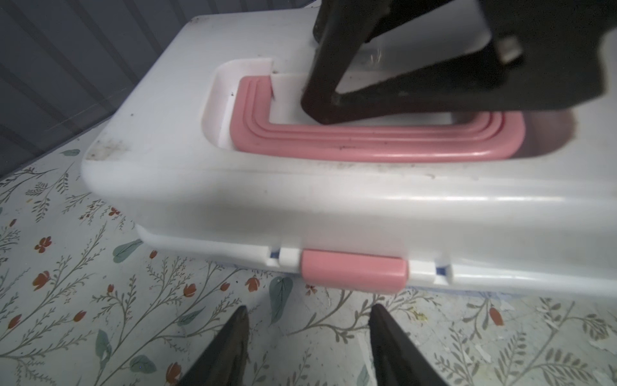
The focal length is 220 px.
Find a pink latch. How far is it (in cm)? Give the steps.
Pixel: (363, 272)
Edges: (301, 267), (407, 277)
Size in pixels = sqrt((407 - 301)^2 + (277 - 267)^2) = 106 px
Physical size ≈ 4.7 cm
Depth = focal length * physical size / size in pixels = 220 * 4.7 / 106 = 9.8 cm
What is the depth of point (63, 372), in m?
0.167
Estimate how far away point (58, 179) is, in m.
0.271
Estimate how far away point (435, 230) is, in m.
0.078
